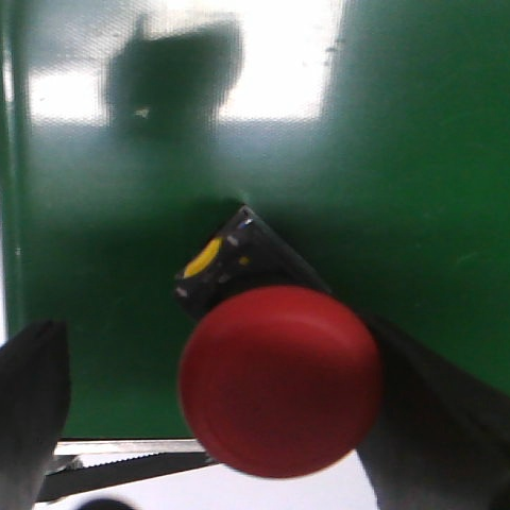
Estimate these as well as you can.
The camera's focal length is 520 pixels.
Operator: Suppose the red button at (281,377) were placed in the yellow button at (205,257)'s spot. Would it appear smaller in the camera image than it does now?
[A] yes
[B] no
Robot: A
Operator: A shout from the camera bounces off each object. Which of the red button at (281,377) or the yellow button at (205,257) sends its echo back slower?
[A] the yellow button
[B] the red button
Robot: A
